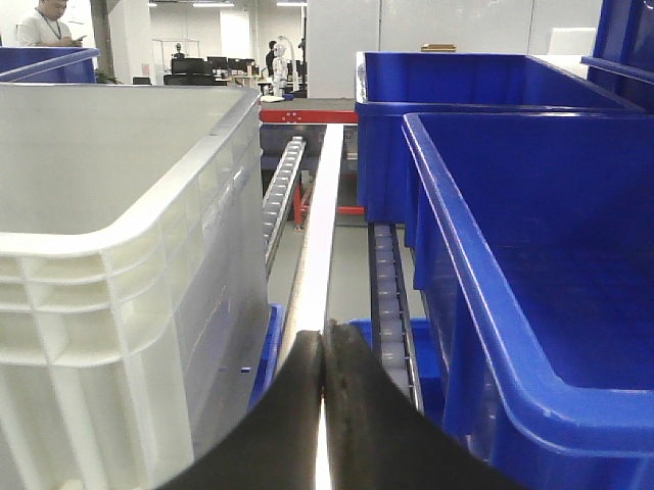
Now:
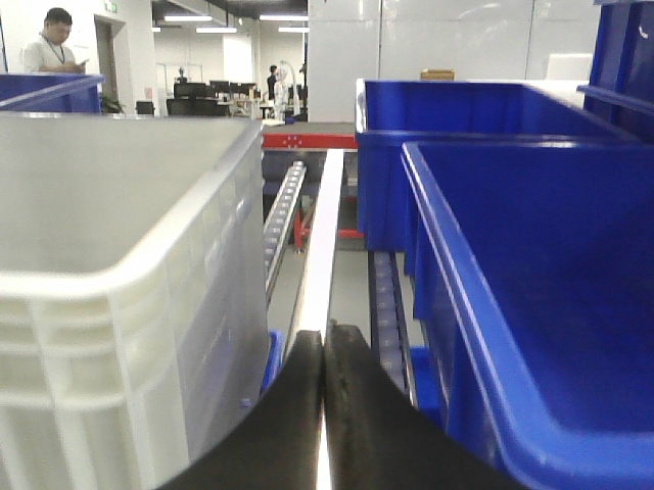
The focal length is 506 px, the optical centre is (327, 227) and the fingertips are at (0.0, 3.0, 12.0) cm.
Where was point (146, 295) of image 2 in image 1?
[141, 256]
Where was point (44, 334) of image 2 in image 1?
[36, 292]
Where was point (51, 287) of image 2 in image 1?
[42, 245]
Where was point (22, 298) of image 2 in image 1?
[13, 256]
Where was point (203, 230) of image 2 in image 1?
[200, 194]
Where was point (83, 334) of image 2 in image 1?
[77, 292]
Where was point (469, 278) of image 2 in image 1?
[471, 244]
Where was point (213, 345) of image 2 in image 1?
[212, 315]
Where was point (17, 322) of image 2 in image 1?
[9, 280]
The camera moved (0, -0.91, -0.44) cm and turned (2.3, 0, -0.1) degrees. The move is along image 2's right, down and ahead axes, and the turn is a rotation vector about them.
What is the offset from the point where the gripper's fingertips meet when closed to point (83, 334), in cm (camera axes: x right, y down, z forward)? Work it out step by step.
Match in image 1: (77, 292)
Lens distortion: small
Corrected for the turn = (77, 292) rotated by (-2.3, 0, 0.1) degrees = (75, 312)
Shift in y = 312 - 334 = -22 px
Pixels from centre = 312 - 227 = 85 px
Depth = (focal length · move down - pixels from centre · move ahead) / shift = (506 · (-0.91) - 85 · (-0.44)) / (-22) = (-460.46 - (-37.4)) / (-22) = -423.06 / (-22) = 19.2 cm
Right of the camera = (x - centre x) · depth / focal length = (83 - 327) · 19.2 / 506 = -9.3 cm
Down from the camera = (y - centre y) · depth / focal length = (334 - 227) · 19.2 / 506 = 4.1 cm
From the fingertips = (right, down, depth) - fingertips = (-9.3, 4.1, 19.2) - (0.0, 3.0, 12.0) = (-9.3, 1.1, 7.2) cm
Between the fingers? no
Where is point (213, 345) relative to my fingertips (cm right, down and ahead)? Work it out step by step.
Match in image 1: (212, 315)
Lens distortion: small
Corrected for the turn = (212, 315) rotated by (-2.3, 0, 0.1) degrees = (211, 336)
Shift in y = 336 - 345 = -9 px, too small to triangulate
Estimated depth ≈ 29.3 cm
Right of the camera = (x - centre x) · depth / focal length = (213 - 327) · 29.3 / 506 = -6.6 cm
Down from the camera = (y - centre y) · depth / focal length = (345 - 227) · 29.3 / 506 = 6.8 cm
From the fingertips = (right, down, depth) - fingertips = (-6.6, 6.8, 29.3) - (0.0, 3.0, 12.0) = (-6.6, 3.8, 17.3) cm
Between the fingers? no
